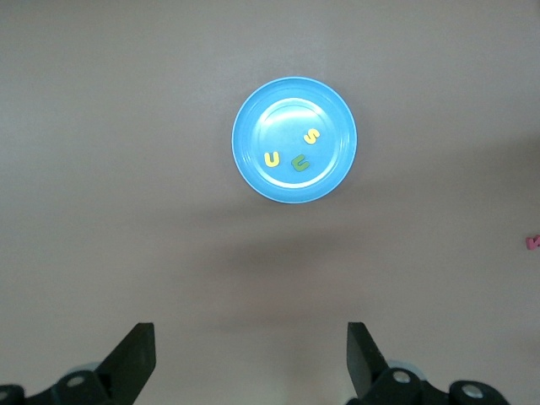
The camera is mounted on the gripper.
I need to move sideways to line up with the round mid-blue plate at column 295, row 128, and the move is 5 centimetres right.
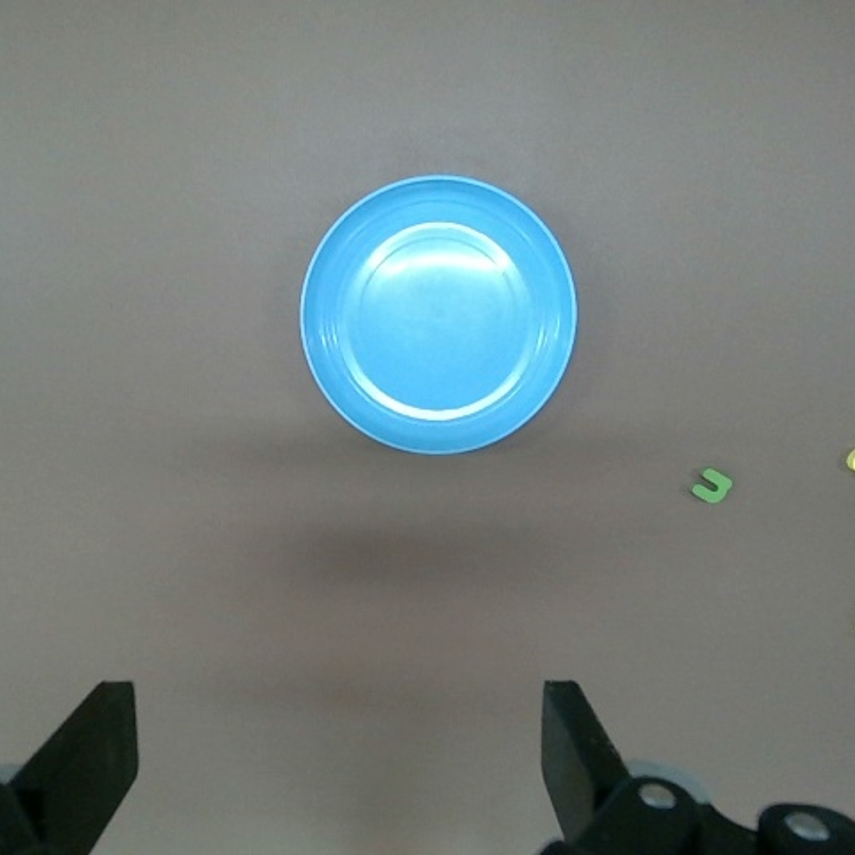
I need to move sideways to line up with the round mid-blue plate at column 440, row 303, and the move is 5 centimetres right.
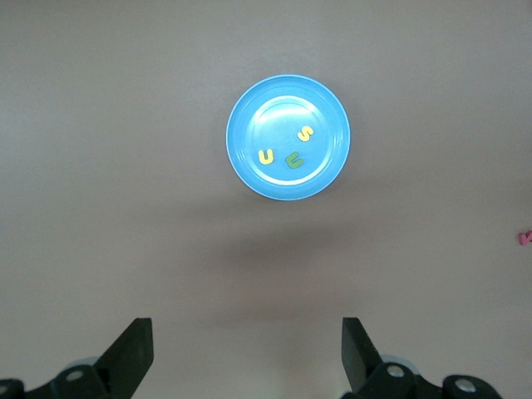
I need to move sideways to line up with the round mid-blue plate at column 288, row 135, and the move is 4 centimetres right.
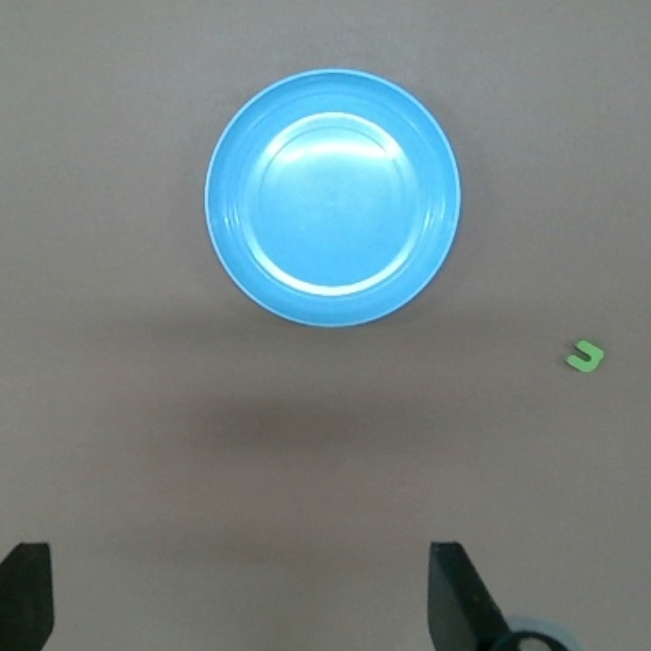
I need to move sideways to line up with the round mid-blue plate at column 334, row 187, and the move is 5 centimetres right.
